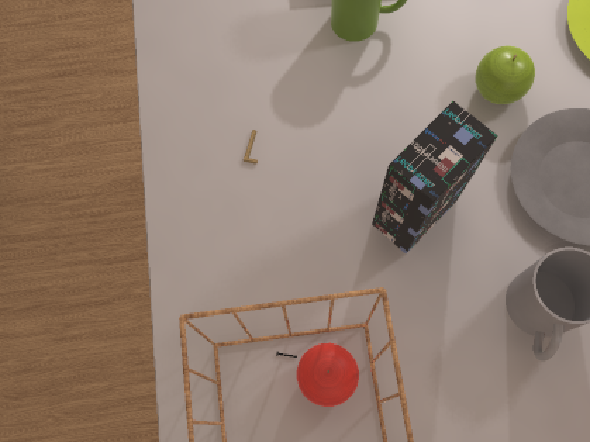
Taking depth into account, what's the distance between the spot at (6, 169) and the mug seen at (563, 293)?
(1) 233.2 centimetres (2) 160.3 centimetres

2

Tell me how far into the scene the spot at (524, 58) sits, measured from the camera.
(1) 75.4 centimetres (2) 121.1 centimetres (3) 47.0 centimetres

1

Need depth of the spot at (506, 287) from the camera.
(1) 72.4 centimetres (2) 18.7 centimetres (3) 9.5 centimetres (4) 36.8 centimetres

1

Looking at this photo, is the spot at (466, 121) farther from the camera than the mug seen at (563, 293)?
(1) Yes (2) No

2

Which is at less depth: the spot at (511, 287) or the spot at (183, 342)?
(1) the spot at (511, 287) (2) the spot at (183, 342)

2

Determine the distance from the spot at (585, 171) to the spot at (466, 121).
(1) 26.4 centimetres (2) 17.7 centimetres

1

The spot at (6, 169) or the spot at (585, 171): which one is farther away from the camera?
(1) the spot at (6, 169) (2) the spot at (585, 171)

1

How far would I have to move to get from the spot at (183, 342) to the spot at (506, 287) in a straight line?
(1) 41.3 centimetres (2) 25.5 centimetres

1

